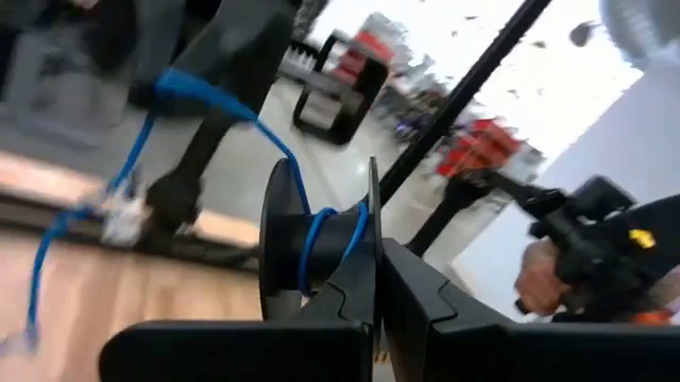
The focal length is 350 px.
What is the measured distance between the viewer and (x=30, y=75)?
5.434 feet

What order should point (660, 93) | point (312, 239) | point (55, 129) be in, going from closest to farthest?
point (312, 239) → point (55, 129) → point (660, 93)

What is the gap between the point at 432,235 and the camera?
2.993 ft

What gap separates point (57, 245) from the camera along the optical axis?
1.747 feet

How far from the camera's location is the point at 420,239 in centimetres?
92.6

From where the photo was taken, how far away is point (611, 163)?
2949 mm

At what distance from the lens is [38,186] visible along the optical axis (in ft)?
1.92

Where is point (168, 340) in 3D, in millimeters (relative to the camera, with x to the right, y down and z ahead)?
(-17, 15, 34)

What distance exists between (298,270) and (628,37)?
3973mm

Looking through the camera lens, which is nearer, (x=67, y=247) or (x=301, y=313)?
(x=301, y=313)

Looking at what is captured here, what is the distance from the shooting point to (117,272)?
1.829 feet

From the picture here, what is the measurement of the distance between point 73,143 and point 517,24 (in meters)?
2.06

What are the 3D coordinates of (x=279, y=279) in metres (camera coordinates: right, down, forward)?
(-0.022, 0.030, 0.122)

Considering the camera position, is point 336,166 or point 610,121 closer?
point 610,121

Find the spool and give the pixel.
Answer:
(371,216)

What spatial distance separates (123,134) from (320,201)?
157.5 centimetres

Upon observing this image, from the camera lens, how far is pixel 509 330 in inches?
1.47

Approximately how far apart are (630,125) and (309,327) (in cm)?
385.0
